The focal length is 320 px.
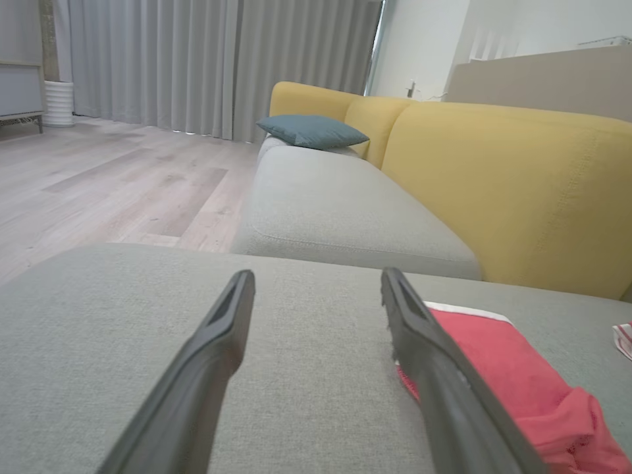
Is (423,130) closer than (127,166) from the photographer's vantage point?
Yes

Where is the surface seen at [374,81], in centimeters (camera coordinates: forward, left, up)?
(329.8, -58.8, 157.2)

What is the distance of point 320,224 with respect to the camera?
701mm

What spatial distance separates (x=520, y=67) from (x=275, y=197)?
1.14 meters

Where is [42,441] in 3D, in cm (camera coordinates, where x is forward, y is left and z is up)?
(19.4, 17.9, -13.3)

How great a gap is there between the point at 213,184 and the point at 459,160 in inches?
59.18

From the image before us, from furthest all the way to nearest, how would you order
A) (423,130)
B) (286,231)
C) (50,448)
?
(423,130)
(286,231)
(50,448)

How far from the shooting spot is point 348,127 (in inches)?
73.85

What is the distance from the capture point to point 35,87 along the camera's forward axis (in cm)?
228.2

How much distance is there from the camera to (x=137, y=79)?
3.34 metres

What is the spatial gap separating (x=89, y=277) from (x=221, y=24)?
11.991 feet

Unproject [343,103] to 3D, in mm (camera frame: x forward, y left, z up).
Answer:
(2774, -232, 1137)

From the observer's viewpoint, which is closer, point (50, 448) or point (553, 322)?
point (50, 448)

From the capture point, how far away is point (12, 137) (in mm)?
2176

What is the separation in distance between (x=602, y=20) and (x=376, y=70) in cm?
226.9

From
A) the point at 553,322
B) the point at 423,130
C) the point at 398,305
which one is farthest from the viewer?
the point at 423,130

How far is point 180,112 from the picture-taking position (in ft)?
11.51

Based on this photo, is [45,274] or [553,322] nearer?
[45,274]

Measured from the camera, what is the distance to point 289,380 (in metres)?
0.27

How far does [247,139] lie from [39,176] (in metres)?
2.33

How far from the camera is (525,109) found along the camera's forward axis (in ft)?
2.78

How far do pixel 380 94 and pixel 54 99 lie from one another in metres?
2.78

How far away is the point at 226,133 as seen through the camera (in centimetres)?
362.2
